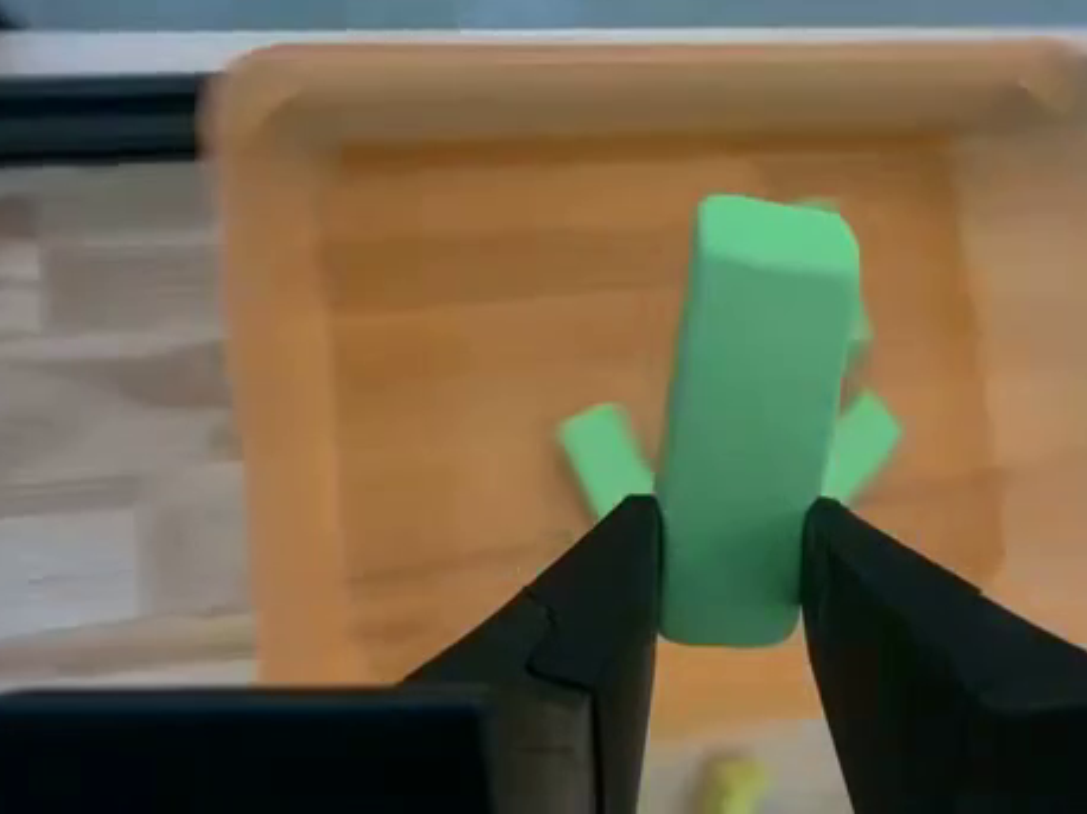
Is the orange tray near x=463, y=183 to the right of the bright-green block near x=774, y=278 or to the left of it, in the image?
Left.
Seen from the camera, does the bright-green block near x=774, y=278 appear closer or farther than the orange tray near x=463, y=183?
Closer.
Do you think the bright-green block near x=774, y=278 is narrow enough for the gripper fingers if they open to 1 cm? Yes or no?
No.
